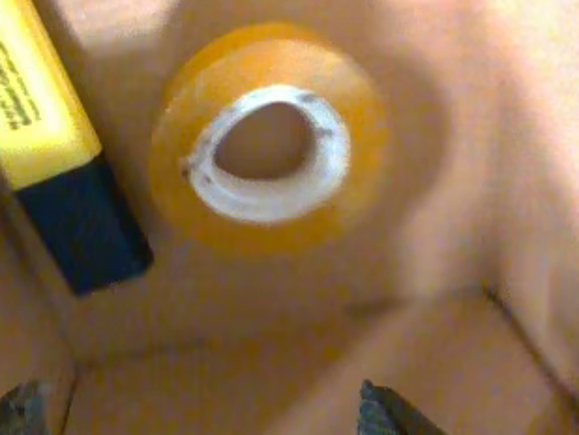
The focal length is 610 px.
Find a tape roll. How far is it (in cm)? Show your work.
Location: (272, 64)
Opposite edges: (237, 252), (306, 32)
Size in the image = √((306 − 237)² + (252 − 32)²) = 231 px
Real size ≈ 5.8 cm
Distance = focal length × real size / size in the image = 610 × 5.8 / 231 = 15.3 cm
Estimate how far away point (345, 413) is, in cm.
15.7
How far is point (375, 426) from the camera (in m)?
0.085
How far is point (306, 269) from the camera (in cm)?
18.1
